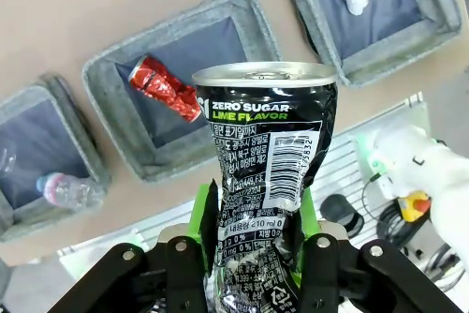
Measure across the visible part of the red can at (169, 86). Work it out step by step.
Actual size ≈ 4.4 cm
Edge pixels: (160, 101), (175, 78)
Apparent size = sqrt((175 - 160)^2 + (101 - 78)^2) = 27 px
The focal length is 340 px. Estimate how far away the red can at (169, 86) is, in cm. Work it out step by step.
Distance from the camera = focal length * actual size / apparent size = 340 * 4.4 / 27 = 55.4 cm
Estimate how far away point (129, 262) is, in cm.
9.8
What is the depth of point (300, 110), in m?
0.11
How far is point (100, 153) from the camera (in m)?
0.58
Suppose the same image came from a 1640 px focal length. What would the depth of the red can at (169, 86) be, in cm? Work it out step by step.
Distance from the camera = focal length * actual size / apparent size = 1640 * 4.4 / 27 = 267.3 cm
